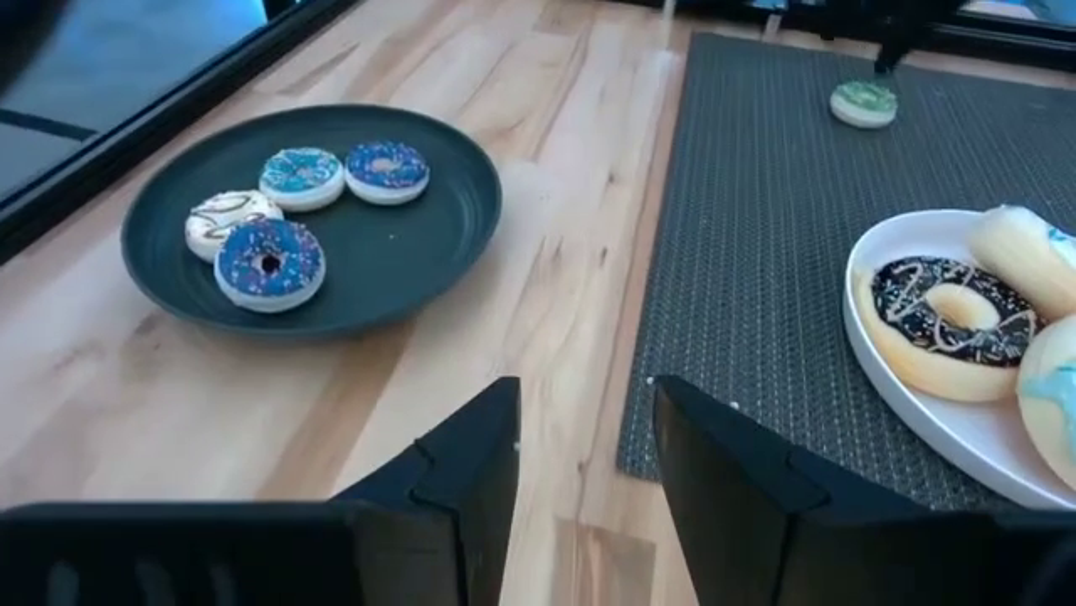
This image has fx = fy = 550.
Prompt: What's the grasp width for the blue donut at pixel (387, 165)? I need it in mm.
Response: 47 mm

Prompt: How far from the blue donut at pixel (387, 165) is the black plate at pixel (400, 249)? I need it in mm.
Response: 60 mm

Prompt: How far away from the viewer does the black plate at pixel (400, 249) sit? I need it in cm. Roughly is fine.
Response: 30 cm

